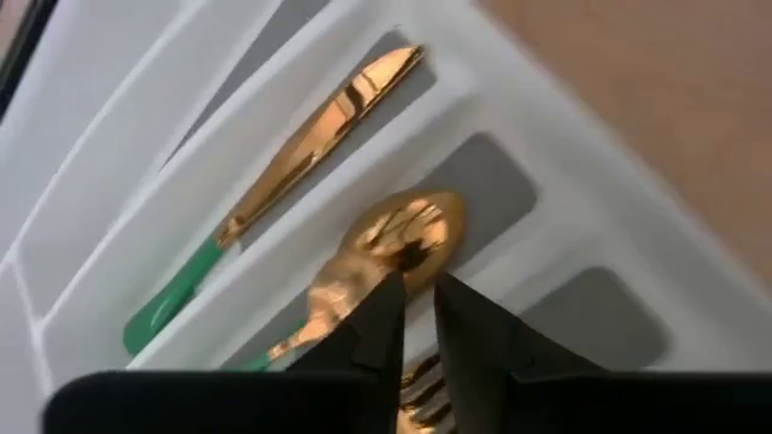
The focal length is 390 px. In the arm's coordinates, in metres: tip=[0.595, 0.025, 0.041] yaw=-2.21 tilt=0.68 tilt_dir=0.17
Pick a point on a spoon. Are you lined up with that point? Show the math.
Spoon: pixel (404, 229)
Spot straight below the gripper: (463, 283)
Gap right in the picture ≈ -0.015 m
Gap up in the picture ≈ 0.019 m
Picture right, in the arm's axes = (cos(yaw), sin(yaw)) = (cos(-2.21), sin(-2.21)) = (-0.597, -0.803)
Picture up, in the arm's axes = (-sin(yaw), cos(yaw)) = (0.803, -0.597)
Move = gap right · picture right + gap up · picture up = -0.015 · (-0.597, -0.803) + 0.019 · (0.803, -0.597) = (0.024, 0.001) m
Goal = tip + move = (0.595, 0.025) + (0.024, 0.001) = (0.619, 0.026) m
Distance to move = √(0.024² + 0.001²) = 0.024 m
Lined up (within 0.02 m)? 0.024 ≥ 0.02, so no
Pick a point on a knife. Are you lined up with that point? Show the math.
Knife: pixel (313, 133)
Spot straight below the gripper: (463, 283)
Gap right in the picture ≈ -0.061 m
Gap up in the picture ≈ 0.062 m
Picture right, in the arm's axes = (cos(yaw), sin(yaw)) = (cos(-2.21), sin(-2.21)) = (-0.597, -0.803)
Picture up, in the arm's axes = (-sin(yaw), cos(yaw)) = (0.803, -0.597)
Move = gap right · picture right + gap up · picture up = -0.061 · (-0.597, -0.803) + 0.062 · (0.803, -0.597) = (0.086, 0.012) m
Goal = tip + move = (0.595, 0.025) + (0.086, 0.012) = (0.681, 0.037) m
Distance to move = √(0.086² + 0.012²) = 0.087 m
Lined up (within 0.02 m)? 0.087 ≥ 0.02, so no
